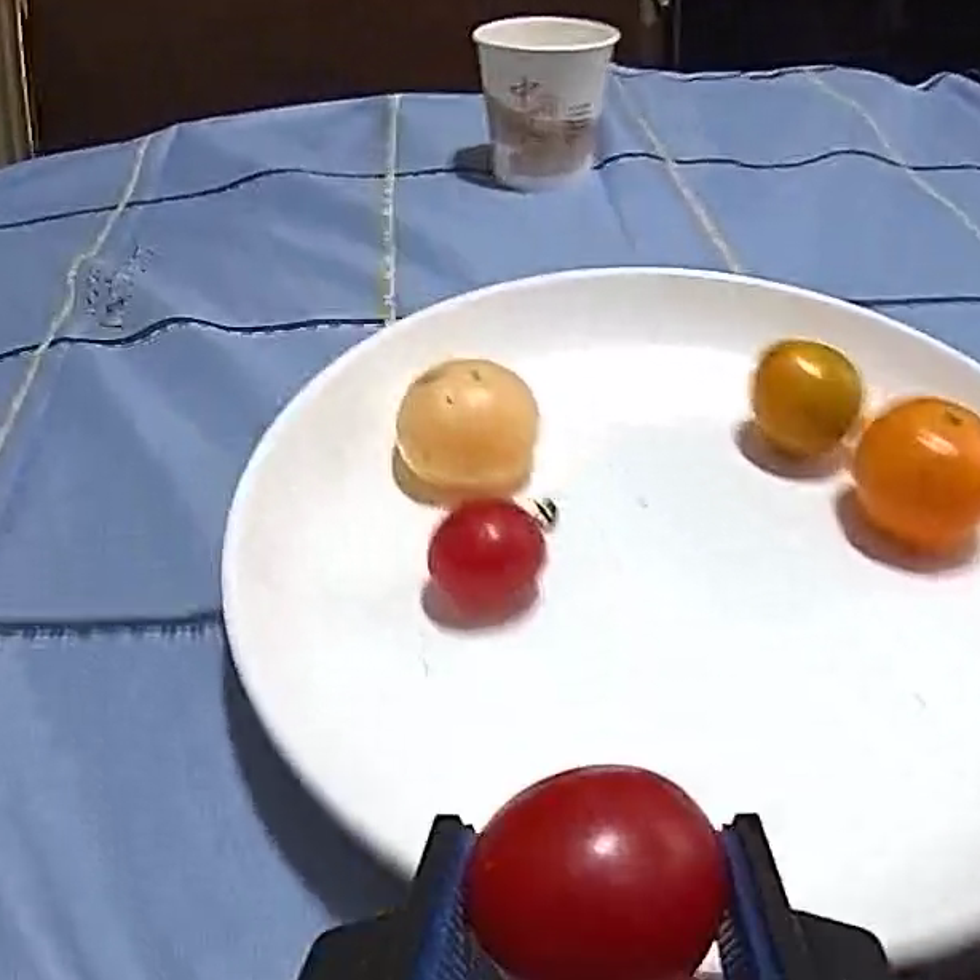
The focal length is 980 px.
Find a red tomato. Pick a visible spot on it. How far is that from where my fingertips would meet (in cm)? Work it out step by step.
Where the fingertips would meet: at (590, 861), depth ≈ 13.1 cm
Red tomato: at (592, 881), depth ≈ 10.3 cm
Ahead = object depth − fingertip depth = 10.3 − 13.1 = -2.8 cm
Right of the fingertips ≈ 0.0 cm
Down from the fingertips ≈ -0.5 cm
Distance = √(ahead² + right² + down²) = √((-2.8)² + 0.0² + (-0.5)²) = 2.8 cm
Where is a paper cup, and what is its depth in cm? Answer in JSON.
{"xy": [540, 61], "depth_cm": 42.3}
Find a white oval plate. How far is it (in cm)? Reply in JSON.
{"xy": [929, 738], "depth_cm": 24.1}
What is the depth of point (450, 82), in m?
1.171
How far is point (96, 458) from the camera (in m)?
0.313
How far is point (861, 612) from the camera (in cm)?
27.1
